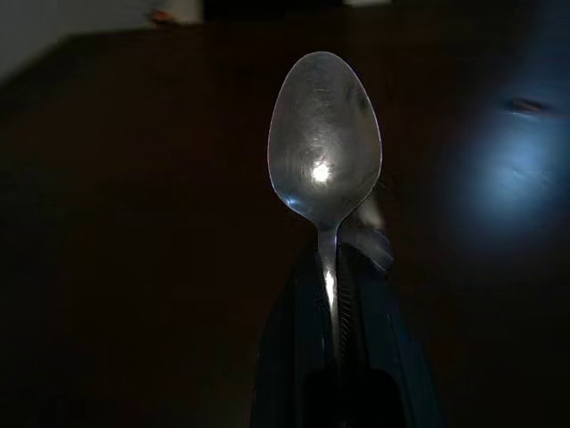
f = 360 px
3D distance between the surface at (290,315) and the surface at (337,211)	5 centimeters
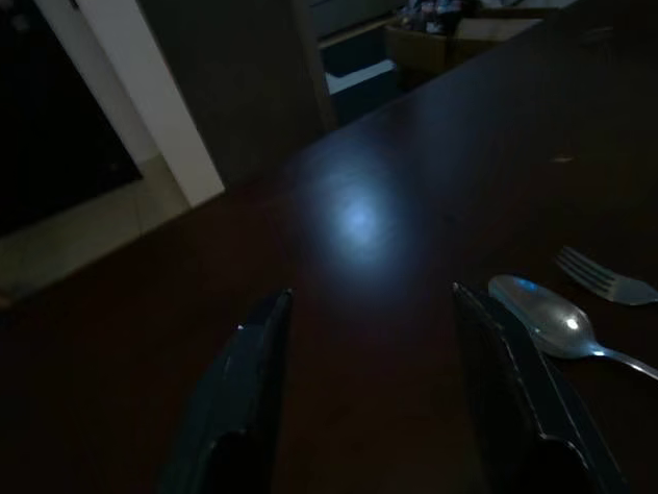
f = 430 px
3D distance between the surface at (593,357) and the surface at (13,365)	38 centimeters
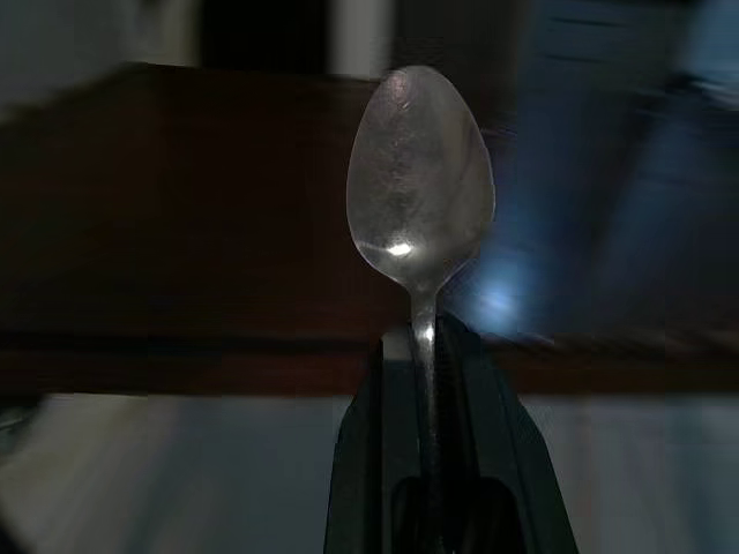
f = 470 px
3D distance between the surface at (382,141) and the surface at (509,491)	9 centimeters
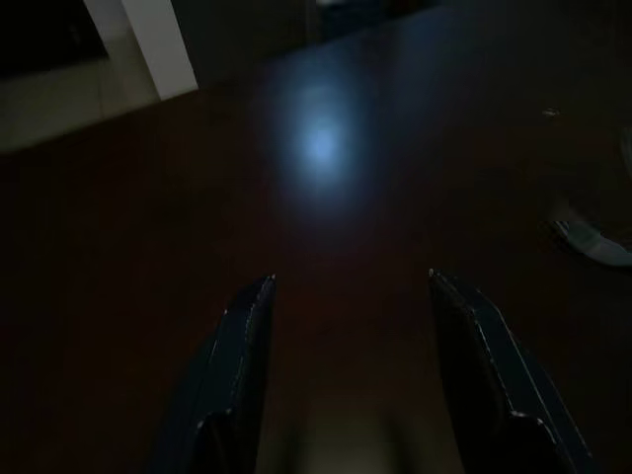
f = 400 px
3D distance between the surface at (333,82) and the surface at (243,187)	16 centimeters
